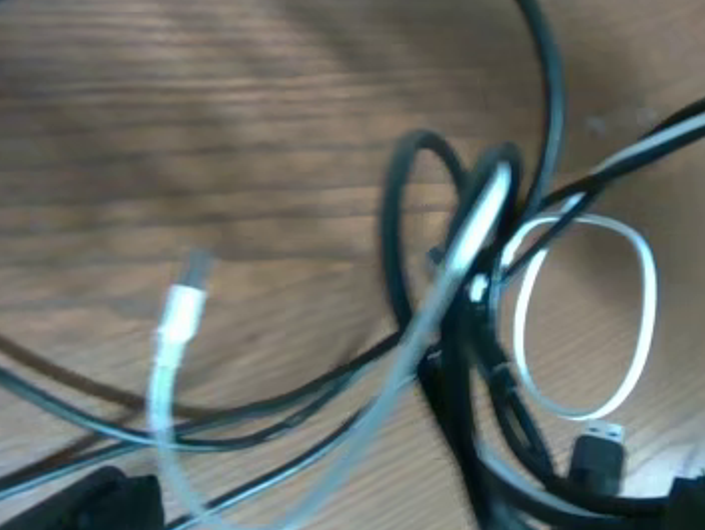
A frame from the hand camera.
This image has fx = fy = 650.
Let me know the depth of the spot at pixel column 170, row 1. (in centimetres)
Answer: Roughly 27.5 centimetres from the viewpoint.
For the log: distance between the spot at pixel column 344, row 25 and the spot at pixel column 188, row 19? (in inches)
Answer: I'd say 3.1 inches.
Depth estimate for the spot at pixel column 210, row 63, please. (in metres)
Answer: Its depth is about 0.279 metres.
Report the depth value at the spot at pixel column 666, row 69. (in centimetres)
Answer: Around 47.4 centimetres.
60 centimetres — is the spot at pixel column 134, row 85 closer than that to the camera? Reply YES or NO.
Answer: YES
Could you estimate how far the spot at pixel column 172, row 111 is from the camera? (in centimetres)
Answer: Somewhere near 26.6 centimetres.
